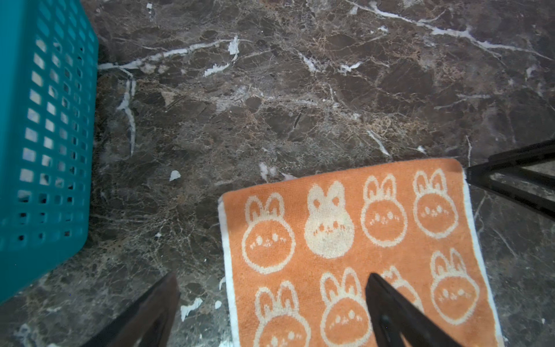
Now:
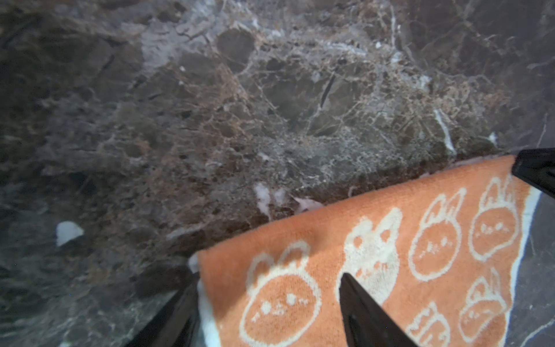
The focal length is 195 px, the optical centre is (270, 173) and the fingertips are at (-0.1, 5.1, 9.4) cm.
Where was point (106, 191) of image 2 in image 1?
[193, 158]
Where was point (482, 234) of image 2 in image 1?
[428, 215]
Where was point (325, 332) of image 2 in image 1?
[302, 271]
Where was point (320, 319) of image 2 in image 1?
[296, 257]
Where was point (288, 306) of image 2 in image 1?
[273, 241]
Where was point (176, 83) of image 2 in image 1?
[227, 116]
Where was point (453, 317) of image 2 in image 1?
[421, 287]
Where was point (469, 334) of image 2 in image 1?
[447, 313]
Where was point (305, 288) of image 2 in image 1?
[284, 230]
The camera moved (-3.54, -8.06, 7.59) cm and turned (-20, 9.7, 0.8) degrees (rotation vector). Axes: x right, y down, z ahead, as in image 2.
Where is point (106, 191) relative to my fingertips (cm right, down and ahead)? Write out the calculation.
Same point in image 1: (193, 158)
Lens distortion: small
Corrected for the turn = (193, 158) rotated by (20, -9.7, -0.8) degrees = (140, 81)
Disparity in y = 81 − 191 = -110 px
Pixels from centre = 81 − 173 = -92 px
Depth = (focal length × move down − pixels from centre × move ahead) ÷ disparity = (195 × (-8.06) − (-92) × 7.59) ÷ (-110) = (-1571.7 − (-698.28)) ÷ (-110) = -873.42 ÷ (-110) = 7.9 cm
Right of the camera = (x − centre x) × depth ÷ focal length = (106 − 270) × 7.9 ÷ 195 = -6.6 cm
Down from the camera = (y − centre y) × depth ÷ focal length = (191 − 173) × 7.9 ÷ 195 = 0.7 cm
From the fingertips = (right, down, depth) − fingertips = (-6.6, 0.7, 7.9) − (-0.1, 5.1, 9.4) = (-6.5, -4.4, -1.5) cm
Between the fingers? no
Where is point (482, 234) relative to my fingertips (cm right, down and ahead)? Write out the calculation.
Same point in image 1: (428, 215)
Lens distortion: small
Corrected for the turn = (428, 215) rotated by (20, -9.7, -0.8) degrees = (378, 143)
Disparity in x = 378 − 482 = -104 px
Pixels from centre = 378 − 270 = 108 px
Depth = (focal length × move right − pixels from centre × move ahead) ÷ disparity = (195 × (-3.54) − 108 × 7.59) ÷ (-104) = (-690.3 − 819.72) ÷ (-104) = -1510.02 ÷ (-104) = 14.5 cm
Right of the camera ≈ 15.9 cm
Down from the camera ≈ 4.2 cm
From the fingertips = (right, down, depth) − fingertips = (15.9, 4.2, 14.5) − (-0.1, 5.1, 9.4) = (16.0, -0.9, 5.1) cm
Between the fingers? no
